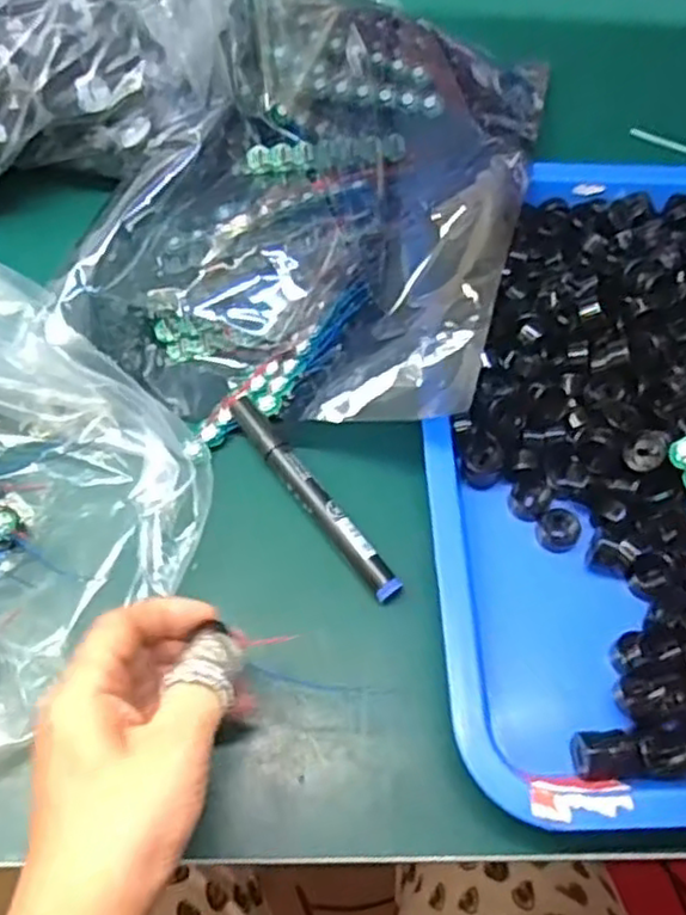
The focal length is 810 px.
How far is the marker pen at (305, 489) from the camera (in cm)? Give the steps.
Edge pixels: (234, 400), (394, 597)
Physical span across the view ≈ 13.3 cm
Span in pixels = √((394 - 234)² + (597 - 400)²) = 254 px
Distance from the camera = focal length · physical span / span in pixels = 810 · 13.3 / 254 = 42.4 cm
